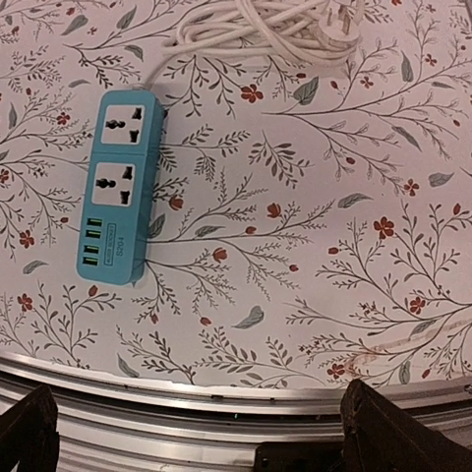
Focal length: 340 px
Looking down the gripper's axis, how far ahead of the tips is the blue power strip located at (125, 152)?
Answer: approximately 197 millimetres
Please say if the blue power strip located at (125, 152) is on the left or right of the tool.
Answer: left
